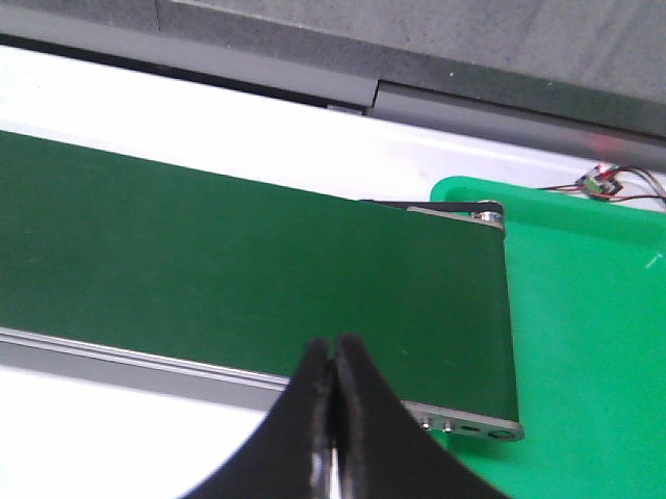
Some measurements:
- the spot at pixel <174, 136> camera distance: 20 inches
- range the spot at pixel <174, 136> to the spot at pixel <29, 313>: 10 inches
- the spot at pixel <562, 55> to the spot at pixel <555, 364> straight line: 12 inches
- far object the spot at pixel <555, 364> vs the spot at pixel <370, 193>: the spot at pixel <370, 193>
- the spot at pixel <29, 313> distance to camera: 12 inches
